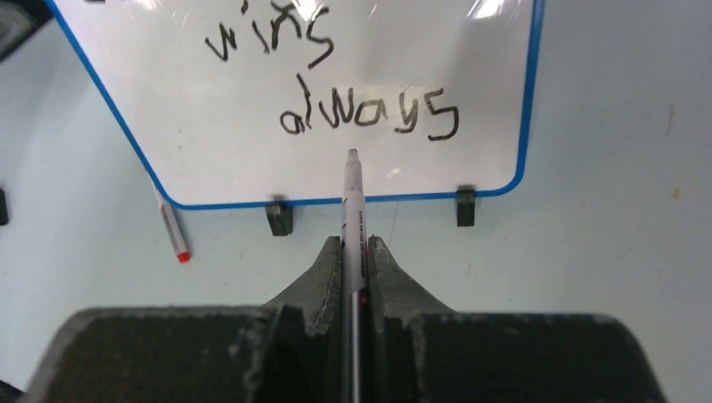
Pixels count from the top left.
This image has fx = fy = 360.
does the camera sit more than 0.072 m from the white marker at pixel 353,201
Yes
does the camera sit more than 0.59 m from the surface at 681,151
No
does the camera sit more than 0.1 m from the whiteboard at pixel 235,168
Yes
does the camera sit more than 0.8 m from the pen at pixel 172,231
No
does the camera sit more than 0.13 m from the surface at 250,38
Yes
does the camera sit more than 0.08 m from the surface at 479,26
Yes
